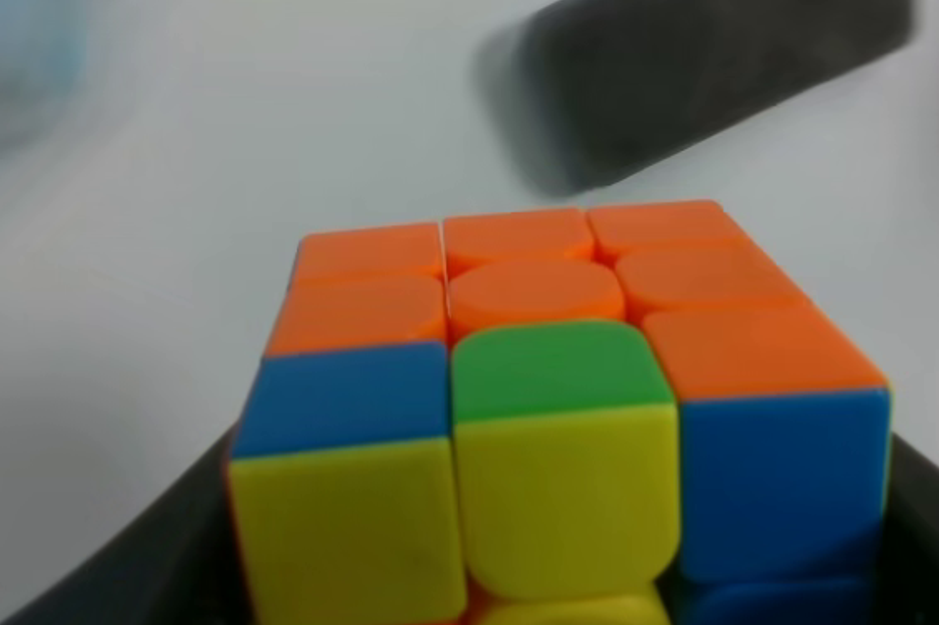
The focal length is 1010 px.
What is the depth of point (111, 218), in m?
0.291
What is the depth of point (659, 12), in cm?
29.9
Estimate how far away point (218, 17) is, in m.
0.296
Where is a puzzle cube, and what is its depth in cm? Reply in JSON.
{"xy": [785, 408], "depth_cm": 8.2}
